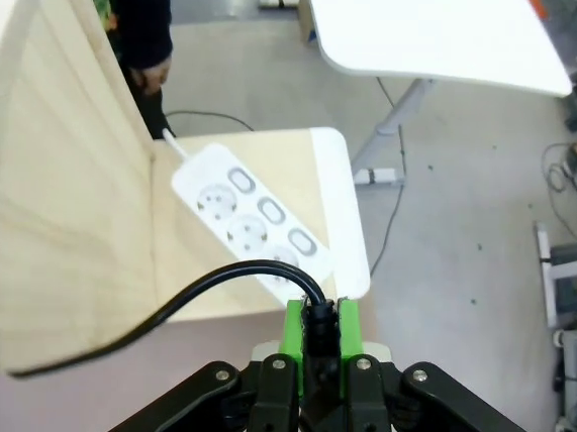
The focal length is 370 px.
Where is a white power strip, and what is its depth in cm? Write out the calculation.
Position in the image: (246, 216)
Edge pixels: (226, 247), (276, 197)
Apparent span = √((276 - 226)² + (247 - 197)²) = 71 px
Real span ≈ 6.9 cm
Distance from the camera = focal length · real span / apparent span = 370 · 6.9 / 71 = 36.0 cm
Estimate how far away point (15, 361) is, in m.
0.095
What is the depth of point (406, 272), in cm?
142.5
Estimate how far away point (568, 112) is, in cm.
190.7
